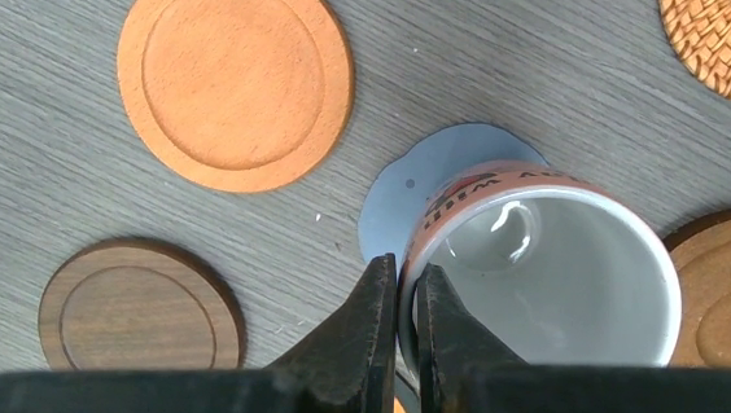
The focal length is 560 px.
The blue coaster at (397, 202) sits 9.1 inches from the camera.
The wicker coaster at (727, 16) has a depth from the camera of 7.7 inches.
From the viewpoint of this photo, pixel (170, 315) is 9.8 inches away.
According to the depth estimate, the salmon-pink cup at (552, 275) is 7.0 inches from the camera.
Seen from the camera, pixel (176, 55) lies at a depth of 8.6 inches.
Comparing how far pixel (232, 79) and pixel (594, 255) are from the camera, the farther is pixel (232, 79).
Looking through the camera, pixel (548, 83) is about 8.4 inches away.
